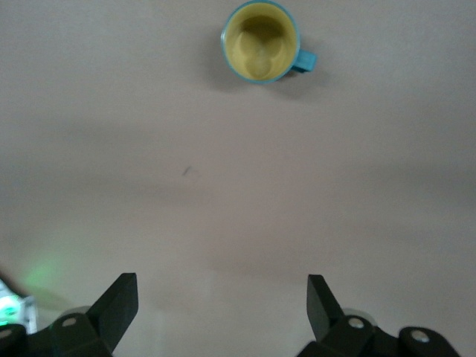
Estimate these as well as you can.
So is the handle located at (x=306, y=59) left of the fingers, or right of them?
right
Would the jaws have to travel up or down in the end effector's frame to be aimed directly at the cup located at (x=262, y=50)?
up
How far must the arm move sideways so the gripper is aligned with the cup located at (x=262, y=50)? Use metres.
right: 0.040 m
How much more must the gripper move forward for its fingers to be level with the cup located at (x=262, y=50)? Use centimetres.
25.0 cm
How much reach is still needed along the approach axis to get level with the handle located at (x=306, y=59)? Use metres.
0.175 m
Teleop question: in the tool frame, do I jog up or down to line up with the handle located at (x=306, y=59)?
up
